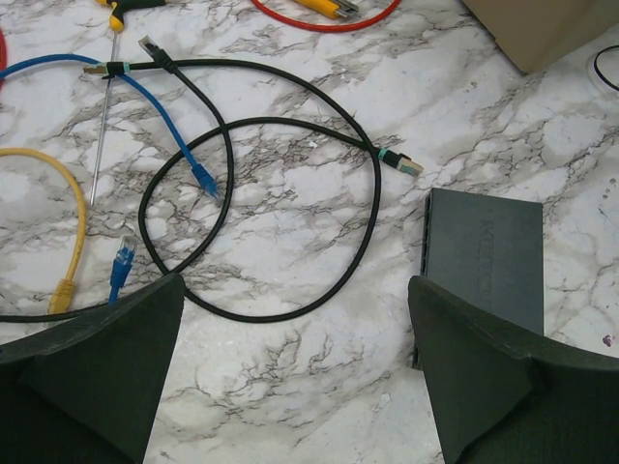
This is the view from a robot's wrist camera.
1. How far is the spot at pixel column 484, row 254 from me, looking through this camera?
32.3 cm
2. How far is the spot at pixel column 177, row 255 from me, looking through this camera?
34.9 cm
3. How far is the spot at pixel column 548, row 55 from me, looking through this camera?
36.4 cm
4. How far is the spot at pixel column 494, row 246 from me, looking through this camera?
32.5 cm
